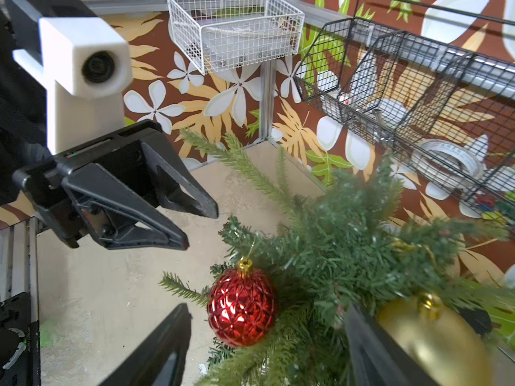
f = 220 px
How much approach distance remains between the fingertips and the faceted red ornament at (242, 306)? Around 0.04 meters forward.
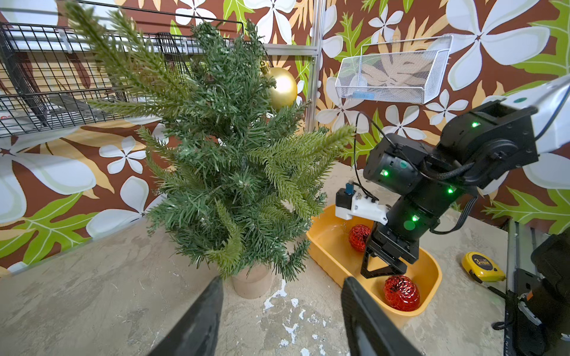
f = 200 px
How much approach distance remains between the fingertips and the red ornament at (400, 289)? Around 0.16 meters forward.
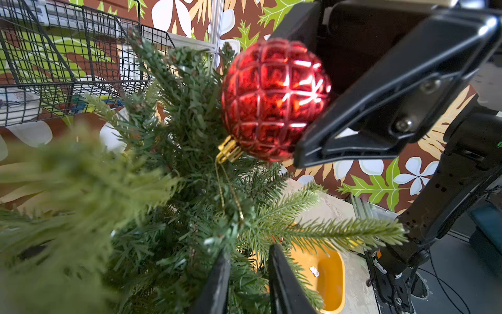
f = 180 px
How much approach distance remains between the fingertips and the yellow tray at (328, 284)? Around 0.17 meters forward.
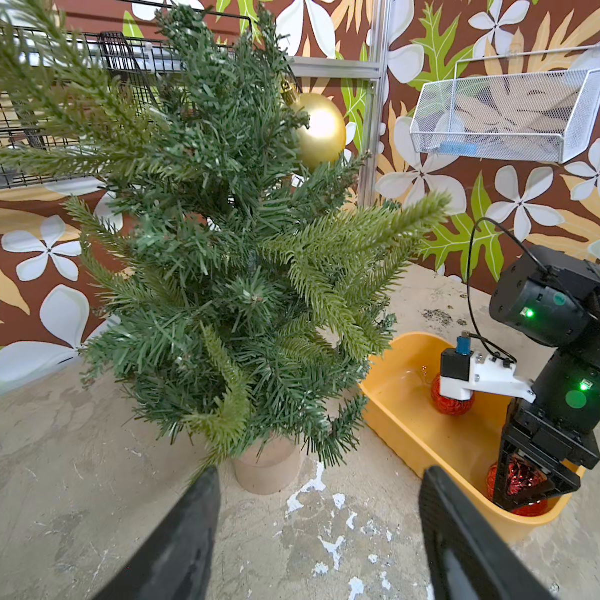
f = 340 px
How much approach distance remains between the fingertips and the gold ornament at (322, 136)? Around 0.21 meters forward.
